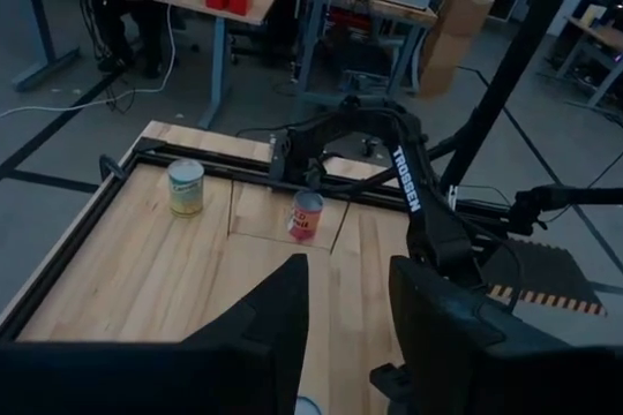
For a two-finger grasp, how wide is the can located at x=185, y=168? Approx. 6.1 cm.
